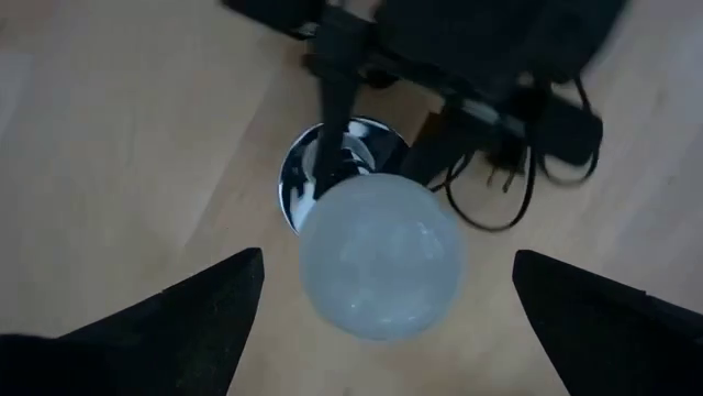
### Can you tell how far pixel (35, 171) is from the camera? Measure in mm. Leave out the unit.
246

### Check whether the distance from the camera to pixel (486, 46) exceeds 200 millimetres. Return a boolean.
false

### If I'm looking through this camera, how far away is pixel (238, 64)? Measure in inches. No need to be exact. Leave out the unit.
9

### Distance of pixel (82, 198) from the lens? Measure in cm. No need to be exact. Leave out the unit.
25

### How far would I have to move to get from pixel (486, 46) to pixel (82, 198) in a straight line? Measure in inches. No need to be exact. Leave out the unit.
11

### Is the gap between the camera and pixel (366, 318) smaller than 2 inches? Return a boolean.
false

